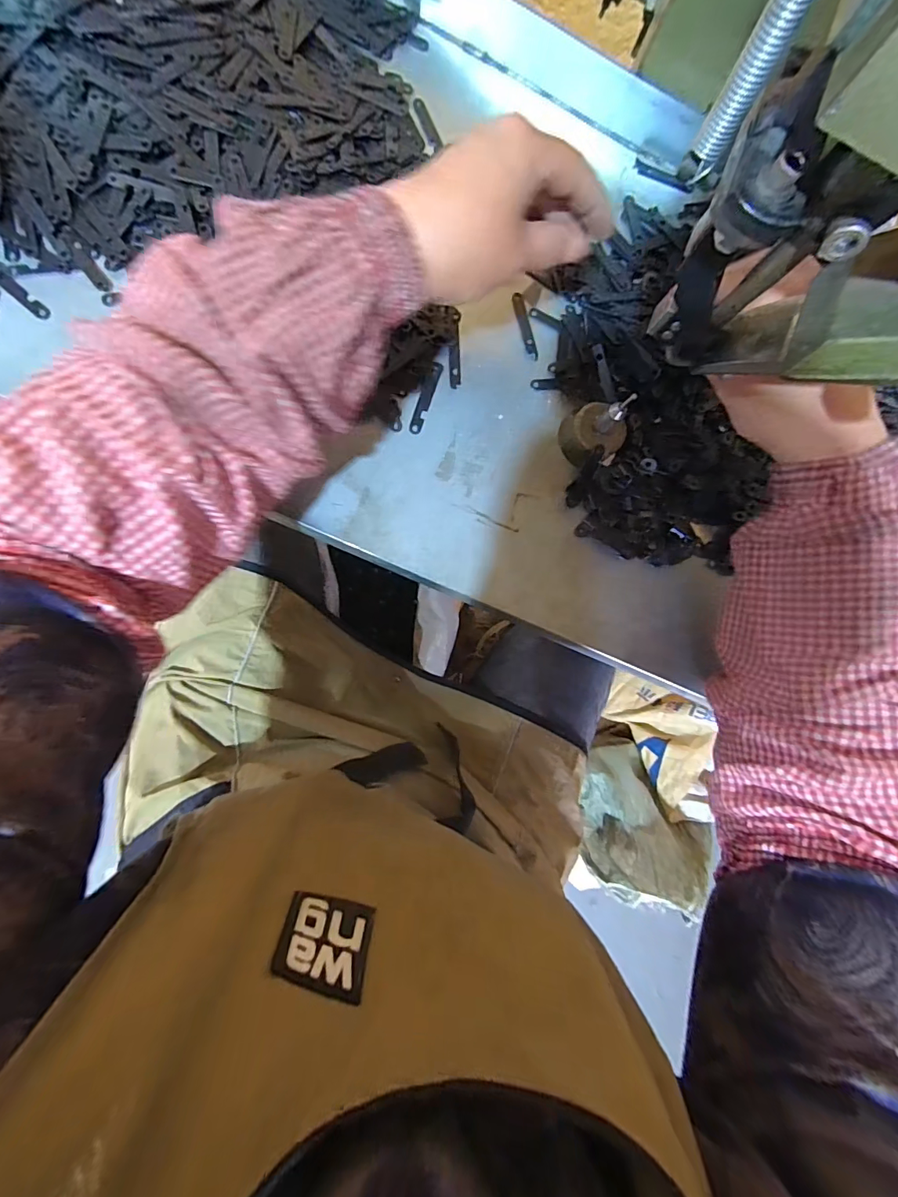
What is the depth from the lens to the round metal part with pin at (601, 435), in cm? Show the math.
Edges: (558, 432), (627, 431)
Real size parallel to the image plane ≈ 5.0 cm
Size in pixels = √((627 - 558)² + (432 - 431)²) = 69 px
Focal length ≈ 460 px
Distance from the camera = focal length · real size / size in pixels = 460 · 5.0 / 69 = 33.3 cm
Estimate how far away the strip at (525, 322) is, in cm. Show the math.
Edges: (516, 292), (531, 358)
Real size parallel to the image plane ≈ 5.2 cm
Size in pixels = √((531 - 516)² + (358 - 292)²) = 68 px
Distance from the camera = focal length · real size / size in pixels = 460 · 5.2 / 68 = 35.2 cm
